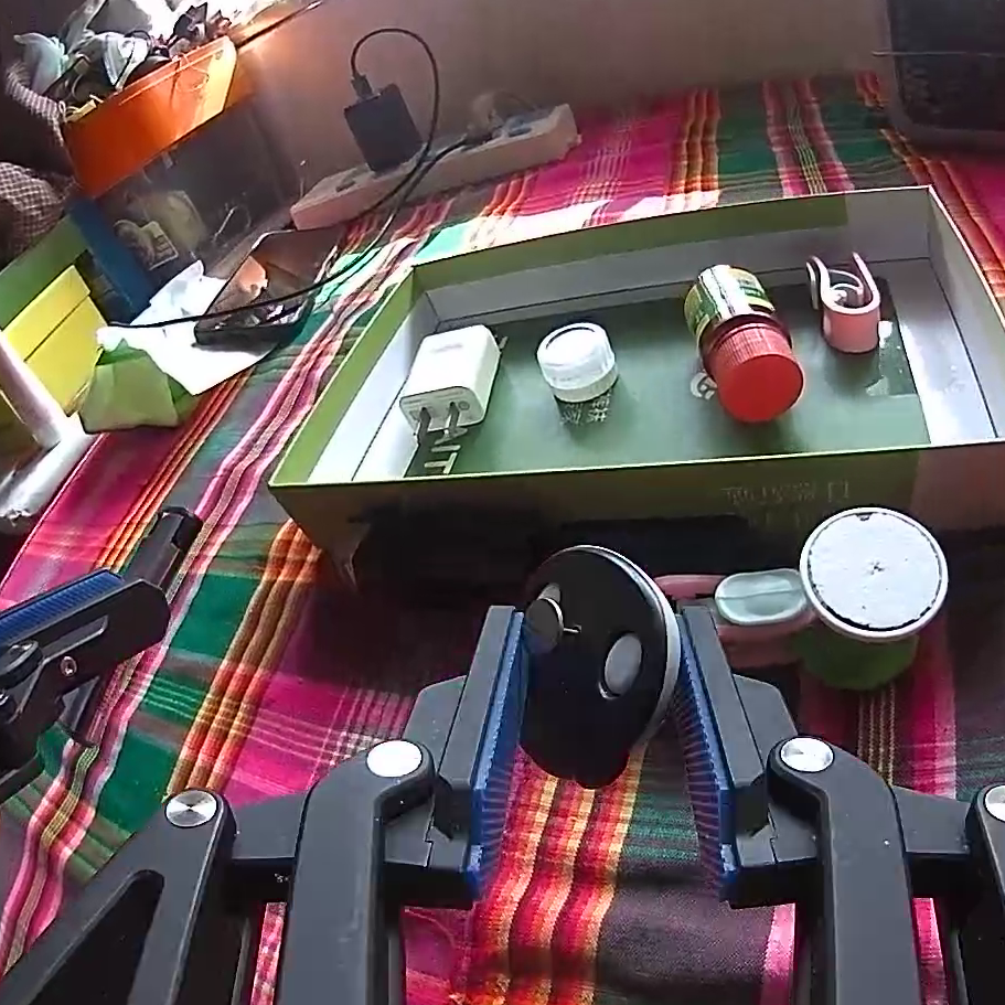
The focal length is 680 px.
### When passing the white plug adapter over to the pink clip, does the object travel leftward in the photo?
no

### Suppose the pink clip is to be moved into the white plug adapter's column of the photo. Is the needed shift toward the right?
no

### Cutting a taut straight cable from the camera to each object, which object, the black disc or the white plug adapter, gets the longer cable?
the white plug adapter

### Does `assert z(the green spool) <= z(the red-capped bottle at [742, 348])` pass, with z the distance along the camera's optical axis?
yes

